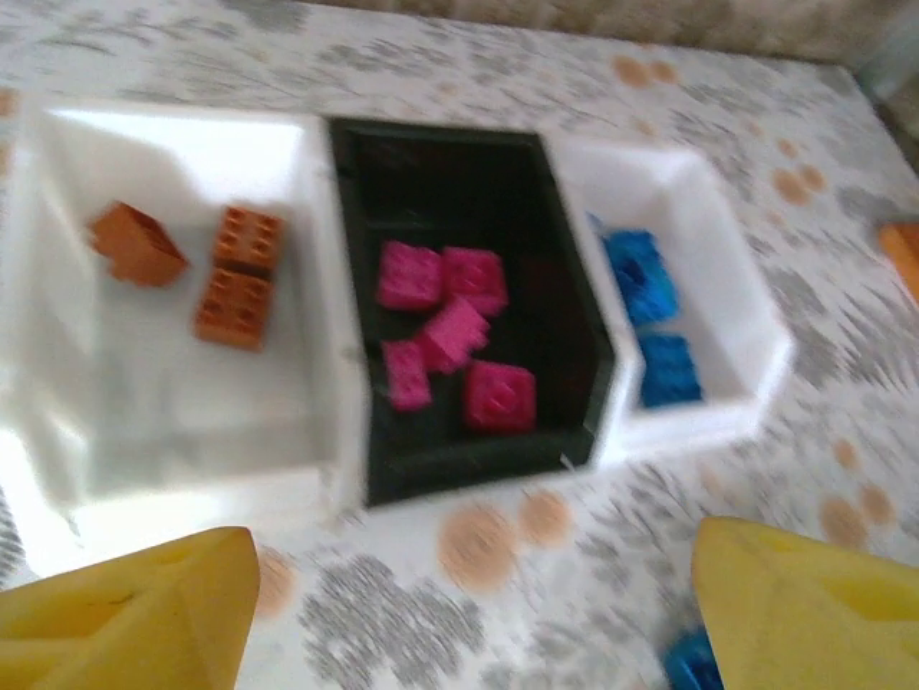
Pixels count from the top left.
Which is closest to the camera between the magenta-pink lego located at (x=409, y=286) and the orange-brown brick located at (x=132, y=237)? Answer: the orange-brown brick
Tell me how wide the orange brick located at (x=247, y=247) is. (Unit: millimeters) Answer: about 30 millimeters
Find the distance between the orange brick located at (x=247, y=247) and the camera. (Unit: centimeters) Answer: about 28.6 centimeters
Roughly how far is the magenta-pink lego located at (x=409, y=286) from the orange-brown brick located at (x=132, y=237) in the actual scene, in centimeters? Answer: about 13.5 centimeters
